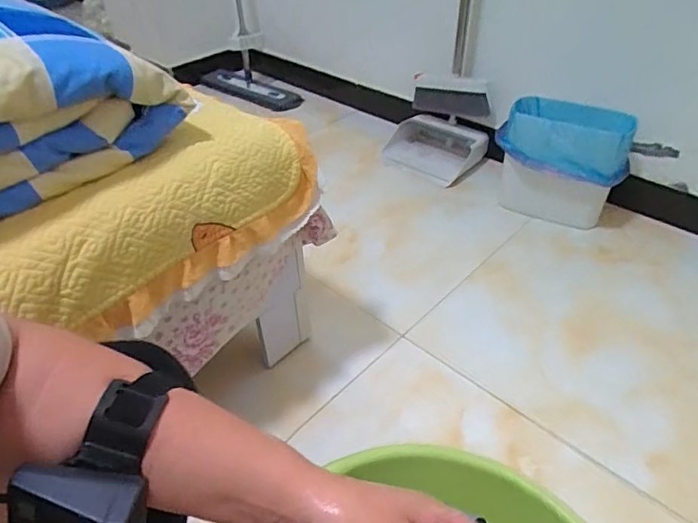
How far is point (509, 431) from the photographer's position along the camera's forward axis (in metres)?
0.852

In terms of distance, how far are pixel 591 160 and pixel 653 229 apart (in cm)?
24.5

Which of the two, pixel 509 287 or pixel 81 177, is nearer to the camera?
pixel 81 177

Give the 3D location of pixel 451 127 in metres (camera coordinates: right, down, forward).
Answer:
(0.311, -0.408, 1.544)

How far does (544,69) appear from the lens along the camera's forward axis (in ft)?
4.389

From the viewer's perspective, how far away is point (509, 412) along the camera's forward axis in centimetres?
87.9

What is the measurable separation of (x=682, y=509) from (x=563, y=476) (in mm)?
179

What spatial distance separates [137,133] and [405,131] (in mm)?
1107

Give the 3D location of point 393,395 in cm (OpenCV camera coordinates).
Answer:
(8.0, 24.2, 91.7)

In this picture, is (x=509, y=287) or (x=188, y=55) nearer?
(x=509, y=287)

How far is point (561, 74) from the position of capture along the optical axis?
1.321m

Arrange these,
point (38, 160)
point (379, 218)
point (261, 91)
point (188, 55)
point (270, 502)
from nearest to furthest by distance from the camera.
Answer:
point (270, 502) < point (38, 160) < point (379, 218) < point (261, 91) < point (188, 55)

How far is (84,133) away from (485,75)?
45.35 inches

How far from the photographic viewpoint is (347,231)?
126.8 cm

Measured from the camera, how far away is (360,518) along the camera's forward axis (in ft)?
0.962

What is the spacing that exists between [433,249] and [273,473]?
985mm

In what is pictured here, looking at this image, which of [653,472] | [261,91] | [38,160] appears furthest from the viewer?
[261,91]

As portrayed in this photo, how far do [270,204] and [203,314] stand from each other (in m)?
0.188

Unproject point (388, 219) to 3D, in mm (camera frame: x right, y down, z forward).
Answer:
(102, -108, 1310)

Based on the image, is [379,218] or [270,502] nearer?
[270,502]

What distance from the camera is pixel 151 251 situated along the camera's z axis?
62.6 centimetres

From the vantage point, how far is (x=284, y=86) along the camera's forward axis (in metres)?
1.973

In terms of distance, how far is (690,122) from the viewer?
1184mm
